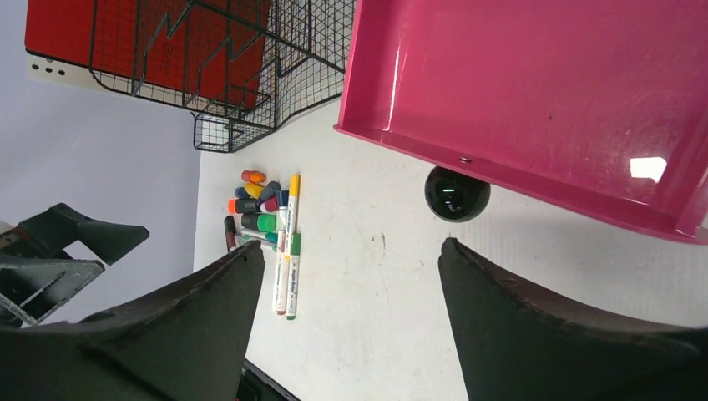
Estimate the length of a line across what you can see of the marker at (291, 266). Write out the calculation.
Actual size ≈ 11.8 cm
Endpoints: (289, 319), (293, 235)
Size in pixels = sqrt((293 - 289)^2 + (319 - 235)^2) = 84 px
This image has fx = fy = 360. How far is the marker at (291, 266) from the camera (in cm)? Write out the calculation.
Distance from the camera = focal length * actual size / size in pixels = 360 * 11.8 / 84 = 50.6 cm
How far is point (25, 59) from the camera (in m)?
0.678
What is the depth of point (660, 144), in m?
0.128
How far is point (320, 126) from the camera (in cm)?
49.5
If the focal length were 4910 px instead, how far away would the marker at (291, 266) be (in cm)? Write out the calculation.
Distance from the camera = focal length * actual size / size in pixels = 4910 * 11.8 / 84 = 689.7 cm
